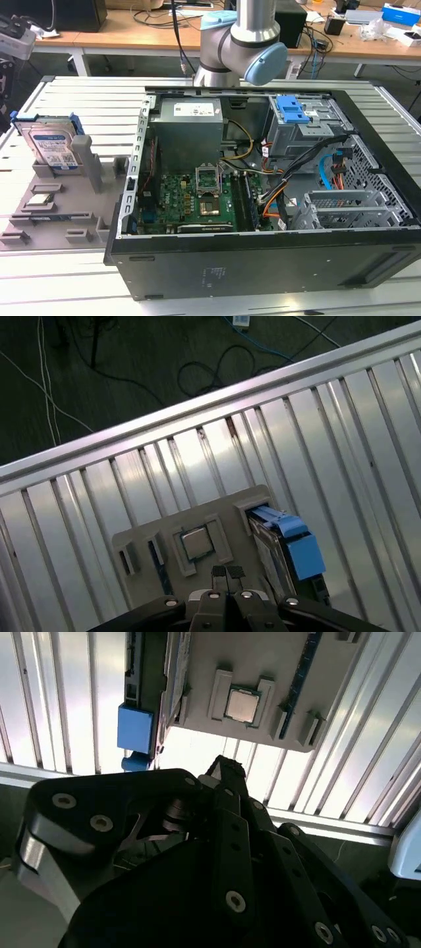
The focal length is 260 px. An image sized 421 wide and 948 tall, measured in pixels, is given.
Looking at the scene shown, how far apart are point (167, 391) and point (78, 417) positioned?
0.425 meters

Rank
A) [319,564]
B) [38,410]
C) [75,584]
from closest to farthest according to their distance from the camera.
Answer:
[319,564], [75,584], [38,410]

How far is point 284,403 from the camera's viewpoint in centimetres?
34.9

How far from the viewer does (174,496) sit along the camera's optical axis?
33.8cm

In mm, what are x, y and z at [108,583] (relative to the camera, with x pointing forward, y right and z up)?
(332, -129, -137)

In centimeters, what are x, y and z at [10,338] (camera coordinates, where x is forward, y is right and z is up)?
(118.3, -91.0, 63.3)

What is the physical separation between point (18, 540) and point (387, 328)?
5.299ft

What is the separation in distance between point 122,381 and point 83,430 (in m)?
0.288

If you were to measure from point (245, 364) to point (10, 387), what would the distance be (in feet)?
3.571

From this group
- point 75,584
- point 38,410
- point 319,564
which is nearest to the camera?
point 319,564

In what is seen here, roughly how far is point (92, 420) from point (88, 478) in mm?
958

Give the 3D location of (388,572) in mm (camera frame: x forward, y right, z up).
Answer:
(336, 234, -125)

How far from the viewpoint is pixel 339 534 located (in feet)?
1.105

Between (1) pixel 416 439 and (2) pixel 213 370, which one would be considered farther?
(2) pixel 213 370

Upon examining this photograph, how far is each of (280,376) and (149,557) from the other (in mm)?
286

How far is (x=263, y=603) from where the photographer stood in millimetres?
108

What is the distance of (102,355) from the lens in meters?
1.185

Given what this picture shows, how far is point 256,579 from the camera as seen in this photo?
0.324 m

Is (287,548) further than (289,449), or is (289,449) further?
(289,449)

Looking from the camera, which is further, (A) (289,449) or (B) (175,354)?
(B) (175,354)

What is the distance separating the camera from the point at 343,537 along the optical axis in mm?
338

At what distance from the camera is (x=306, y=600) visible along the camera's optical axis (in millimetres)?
110

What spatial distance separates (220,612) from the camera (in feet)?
0.320
